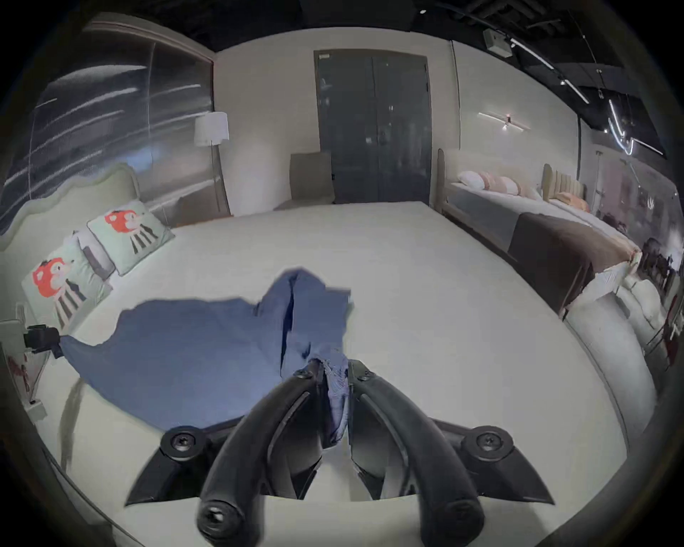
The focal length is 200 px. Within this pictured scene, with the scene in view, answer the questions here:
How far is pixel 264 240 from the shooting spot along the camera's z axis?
0.680 metres

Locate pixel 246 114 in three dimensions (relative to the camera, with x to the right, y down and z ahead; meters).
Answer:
(-1.202, -2.020, 1.834)

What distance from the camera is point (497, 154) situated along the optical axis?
2.100 meters

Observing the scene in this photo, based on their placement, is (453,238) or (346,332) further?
(453,238)

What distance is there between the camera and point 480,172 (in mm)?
1947

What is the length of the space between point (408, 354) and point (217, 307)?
0.367 metres

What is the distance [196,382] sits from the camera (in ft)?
0.674

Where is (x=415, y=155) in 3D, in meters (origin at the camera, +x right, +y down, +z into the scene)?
(0.967, -1.567, 2.258)

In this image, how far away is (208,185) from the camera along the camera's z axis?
1.981 m

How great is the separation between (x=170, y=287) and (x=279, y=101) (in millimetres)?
2560

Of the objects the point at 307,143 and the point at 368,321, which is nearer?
the point at 368,321

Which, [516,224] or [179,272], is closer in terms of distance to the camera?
[179,272]

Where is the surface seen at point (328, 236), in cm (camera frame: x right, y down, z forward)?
(-4.6, -12.7, 66.7)

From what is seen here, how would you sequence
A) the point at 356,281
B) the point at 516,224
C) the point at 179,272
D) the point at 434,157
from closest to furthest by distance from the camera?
the point at 356,281, the point at 179,272, the point at 516,224, the point at 434,157

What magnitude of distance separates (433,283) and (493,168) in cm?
289.4

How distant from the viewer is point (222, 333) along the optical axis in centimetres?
29.9

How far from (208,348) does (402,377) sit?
0.289 meters

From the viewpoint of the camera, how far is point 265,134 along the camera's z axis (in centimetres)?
201.0

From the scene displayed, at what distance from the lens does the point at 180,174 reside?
147.5 centimetres

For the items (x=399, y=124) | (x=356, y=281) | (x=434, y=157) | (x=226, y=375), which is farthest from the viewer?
(x=434, y=157)

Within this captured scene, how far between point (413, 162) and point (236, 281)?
8.777 feet

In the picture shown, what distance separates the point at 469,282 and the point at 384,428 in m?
0.444

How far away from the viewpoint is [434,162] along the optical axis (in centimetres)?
229.6
